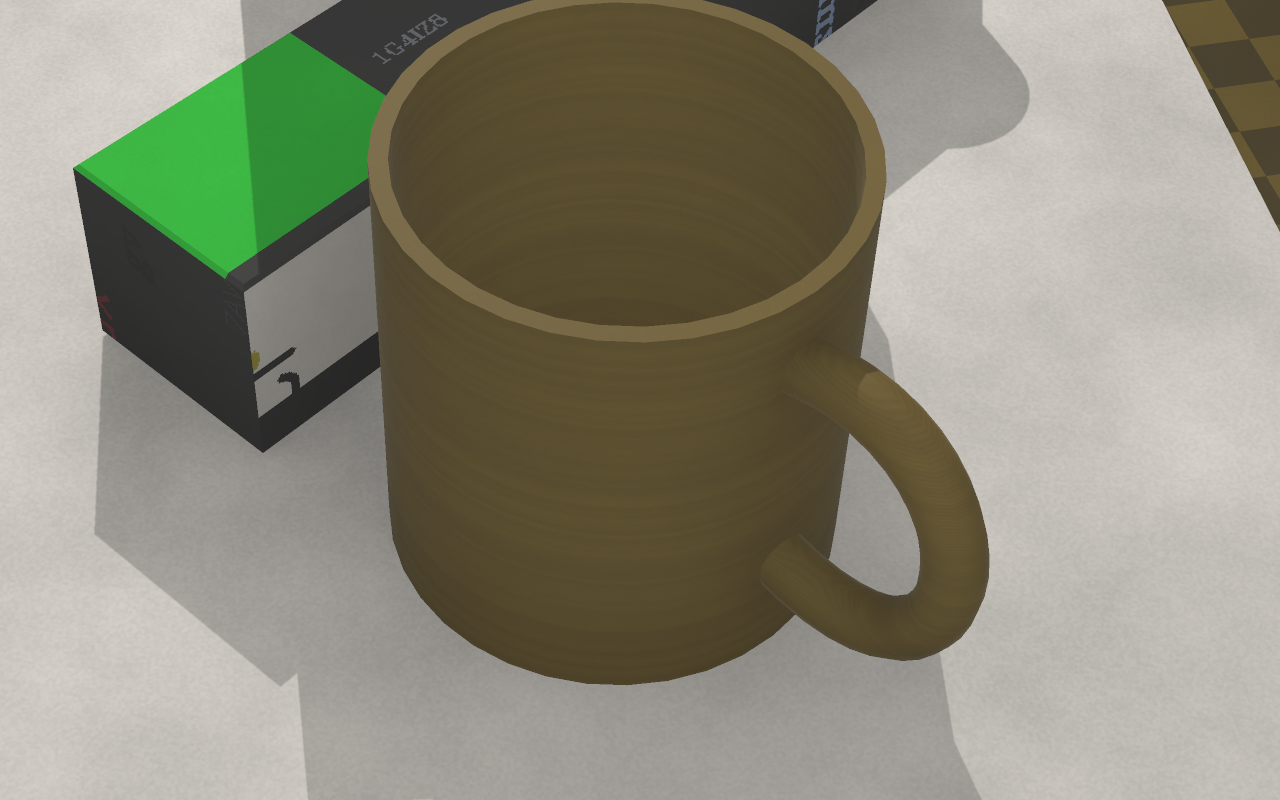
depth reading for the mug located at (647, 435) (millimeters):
355
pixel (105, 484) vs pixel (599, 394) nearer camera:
pixel (599, 394)
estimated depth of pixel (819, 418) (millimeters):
374
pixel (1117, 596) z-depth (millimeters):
416
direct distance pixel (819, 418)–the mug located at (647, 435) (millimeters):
32
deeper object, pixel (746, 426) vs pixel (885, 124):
pixel (885, 124)
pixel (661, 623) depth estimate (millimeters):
389
